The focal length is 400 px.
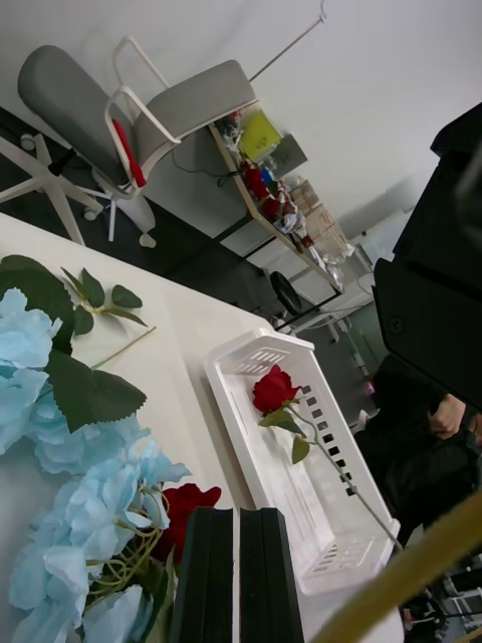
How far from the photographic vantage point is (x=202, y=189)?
2714 millimetres

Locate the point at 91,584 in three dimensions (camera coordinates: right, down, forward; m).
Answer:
(-0.105, 0.187, 0.277)

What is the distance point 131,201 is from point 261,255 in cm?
183.5

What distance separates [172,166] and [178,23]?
81.9 centimetres

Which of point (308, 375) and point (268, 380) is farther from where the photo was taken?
point (308, 375)

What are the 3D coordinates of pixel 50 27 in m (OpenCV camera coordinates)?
(-0.757, -1.186, 1.568)

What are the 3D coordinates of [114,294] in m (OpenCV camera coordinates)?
(-0.163, -0.035, 0.519)

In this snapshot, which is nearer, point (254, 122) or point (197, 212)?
point (254, 122)

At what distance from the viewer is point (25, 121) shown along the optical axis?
185.7 centimetres

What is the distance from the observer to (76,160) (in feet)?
6.84

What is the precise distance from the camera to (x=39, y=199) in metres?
1.69

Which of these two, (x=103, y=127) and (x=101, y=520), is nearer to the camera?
(x=101, y=520)

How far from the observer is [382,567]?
51.4 cm

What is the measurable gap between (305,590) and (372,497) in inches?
9.87

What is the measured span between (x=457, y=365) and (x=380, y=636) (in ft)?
2.66

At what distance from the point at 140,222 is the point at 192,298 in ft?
5.70

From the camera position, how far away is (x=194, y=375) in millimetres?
604

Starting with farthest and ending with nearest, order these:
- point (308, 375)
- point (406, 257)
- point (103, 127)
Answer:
1. point (103, 127)
2. point (308, 375)
3. point (406, 257)

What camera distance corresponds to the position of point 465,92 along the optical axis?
9.267 feet

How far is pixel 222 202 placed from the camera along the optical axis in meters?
2.91

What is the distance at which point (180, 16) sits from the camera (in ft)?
5.56

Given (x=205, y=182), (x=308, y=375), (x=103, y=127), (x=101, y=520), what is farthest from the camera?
(x=205, y=182)

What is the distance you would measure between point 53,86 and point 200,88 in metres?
0.53
